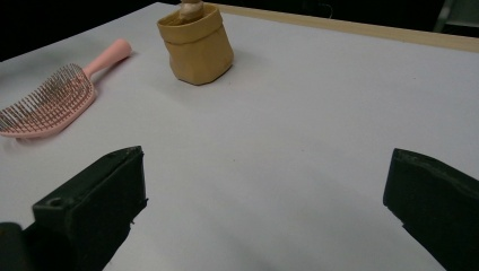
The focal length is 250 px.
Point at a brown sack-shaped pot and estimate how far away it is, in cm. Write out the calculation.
Position in the image: (197, 43)
Opposite edges: (170, 54), (226, 36)
Size in pixels = sqrt((226 - 170)^2 + (54 - 36)^2) = 59 px
Physical size: about 7.2 cm
Distance = focal length * physical size / size in pixels = 250 * 7.2 / 59 = 30.5 cm
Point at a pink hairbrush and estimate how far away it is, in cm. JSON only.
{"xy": [38, 115], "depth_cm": 29.9}
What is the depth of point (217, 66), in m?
0.311
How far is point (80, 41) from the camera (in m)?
0.522
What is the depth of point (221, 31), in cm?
30.2
